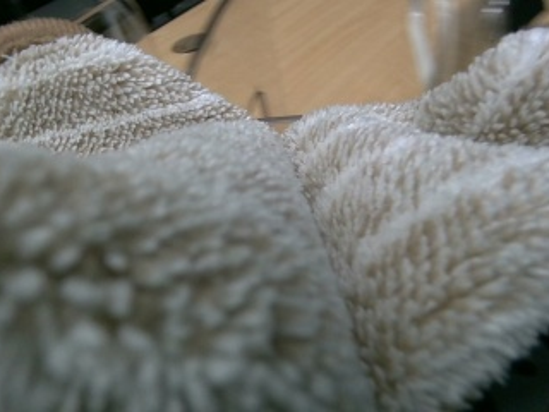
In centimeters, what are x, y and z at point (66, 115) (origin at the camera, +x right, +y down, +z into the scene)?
(-4.5, -2.0, 7.9)

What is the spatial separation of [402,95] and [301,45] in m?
0.137

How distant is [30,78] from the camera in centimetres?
7.9

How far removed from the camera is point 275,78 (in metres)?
0.353

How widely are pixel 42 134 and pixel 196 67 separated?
0.345m

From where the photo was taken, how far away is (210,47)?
16.70 inches

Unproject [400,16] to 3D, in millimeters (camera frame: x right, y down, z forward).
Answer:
(130, -196, 388)

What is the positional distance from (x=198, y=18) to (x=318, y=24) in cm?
17.6

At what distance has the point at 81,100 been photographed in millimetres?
80

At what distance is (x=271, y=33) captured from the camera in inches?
16.33

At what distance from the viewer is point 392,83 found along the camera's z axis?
31.2 cm

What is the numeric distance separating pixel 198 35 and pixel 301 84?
0.634ft

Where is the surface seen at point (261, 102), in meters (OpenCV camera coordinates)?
(-0.012, -0.092, 0.330)

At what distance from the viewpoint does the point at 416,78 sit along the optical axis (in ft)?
1.021

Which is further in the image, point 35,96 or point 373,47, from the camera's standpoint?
point 373,47

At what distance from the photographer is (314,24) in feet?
1.342

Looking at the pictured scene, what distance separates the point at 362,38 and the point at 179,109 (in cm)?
34.0

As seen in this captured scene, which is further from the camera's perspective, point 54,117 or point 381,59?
point 381,59

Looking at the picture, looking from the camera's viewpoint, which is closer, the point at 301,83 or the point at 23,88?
the point at 23,88

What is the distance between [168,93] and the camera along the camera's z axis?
0.273 ft

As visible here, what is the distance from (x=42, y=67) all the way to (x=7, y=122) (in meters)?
0.014
